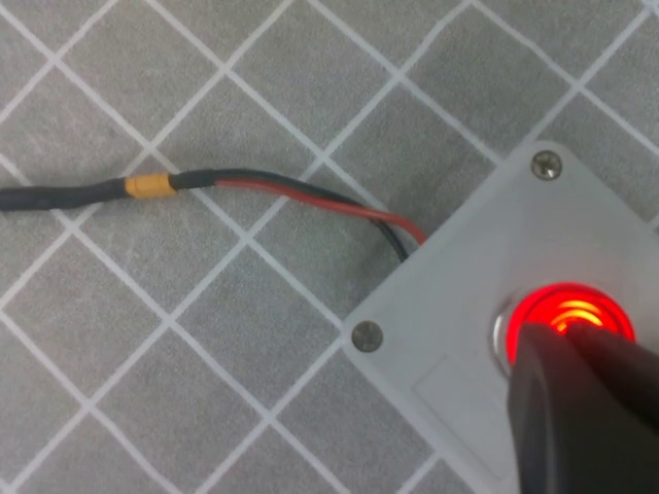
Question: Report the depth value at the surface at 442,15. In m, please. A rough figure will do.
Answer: 0.21

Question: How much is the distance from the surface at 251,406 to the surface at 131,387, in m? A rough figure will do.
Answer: 0.04

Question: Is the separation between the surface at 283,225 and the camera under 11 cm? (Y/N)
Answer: N

